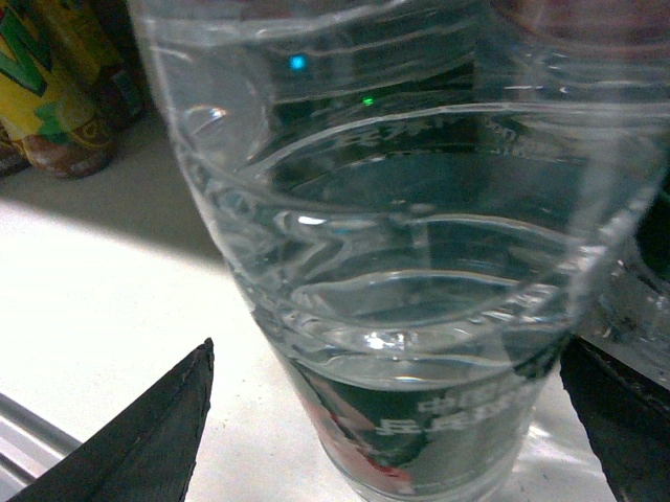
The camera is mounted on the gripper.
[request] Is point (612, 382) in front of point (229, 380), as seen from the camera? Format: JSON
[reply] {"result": true}
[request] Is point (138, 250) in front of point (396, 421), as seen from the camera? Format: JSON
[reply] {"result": false}
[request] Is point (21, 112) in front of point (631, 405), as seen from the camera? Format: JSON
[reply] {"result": false}
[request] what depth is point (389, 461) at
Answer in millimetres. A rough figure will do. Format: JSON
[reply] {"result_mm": 76}
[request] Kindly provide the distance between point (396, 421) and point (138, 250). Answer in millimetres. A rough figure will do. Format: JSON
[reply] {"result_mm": 246}
